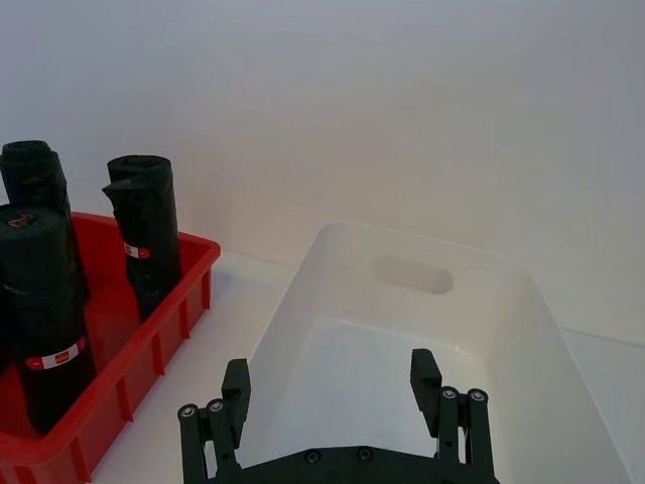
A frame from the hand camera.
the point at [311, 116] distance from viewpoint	41.5 cm
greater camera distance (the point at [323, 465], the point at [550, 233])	the point at [550, 233]
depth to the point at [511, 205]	41.4 cm
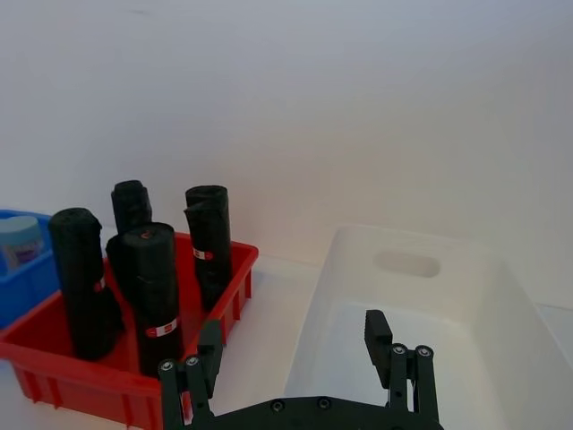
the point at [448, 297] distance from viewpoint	43.6 cm
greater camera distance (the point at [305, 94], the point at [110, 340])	the point at [305, 94]
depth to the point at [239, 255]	47.1 cm
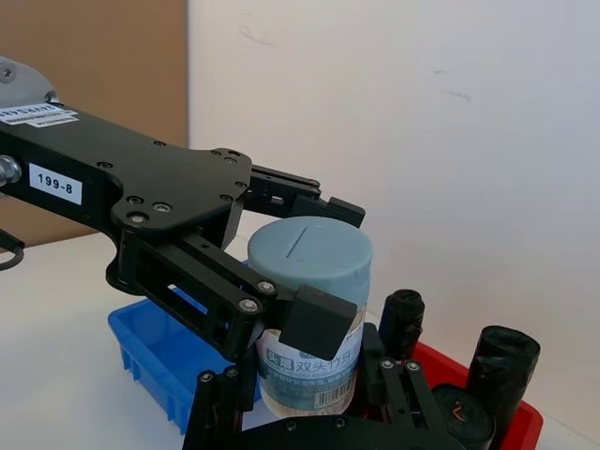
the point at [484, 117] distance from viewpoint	42.3 cm
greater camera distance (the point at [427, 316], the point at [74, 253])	the point at [74, 253]
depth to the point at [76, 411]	39.4 cm
